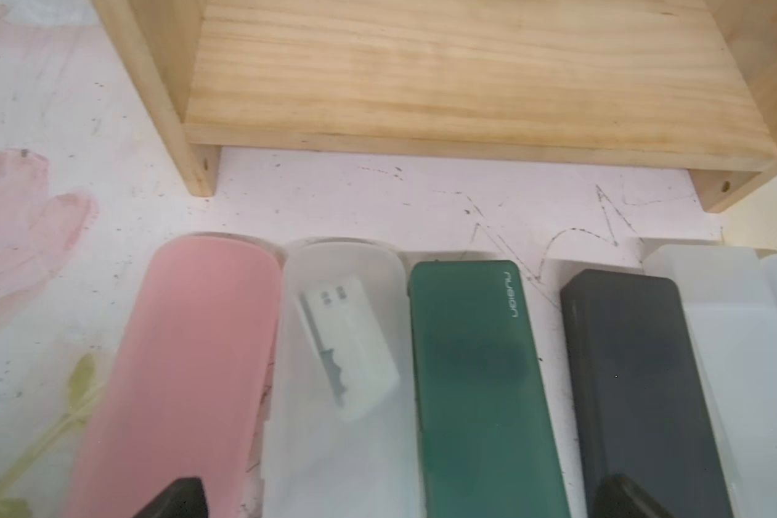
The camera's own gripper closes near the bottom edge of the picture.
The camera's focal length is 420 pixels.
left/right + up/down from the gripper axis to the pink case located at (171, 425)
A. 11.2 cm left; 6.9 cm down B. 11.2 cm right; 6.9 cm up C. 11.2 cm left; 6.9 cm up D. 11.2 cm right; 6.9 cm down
A
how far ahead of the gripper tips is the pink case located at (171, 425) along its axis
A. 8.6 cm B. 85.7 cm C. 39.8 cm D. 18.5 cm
A
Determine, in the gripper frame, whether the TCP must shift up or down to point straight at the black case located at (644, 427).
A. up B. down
B
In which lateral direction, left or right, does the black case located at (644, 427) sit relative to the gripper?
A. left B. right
B
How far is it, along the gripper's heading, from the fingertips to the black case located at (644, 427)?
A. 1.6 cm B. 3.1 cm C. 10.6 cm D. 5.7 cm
C
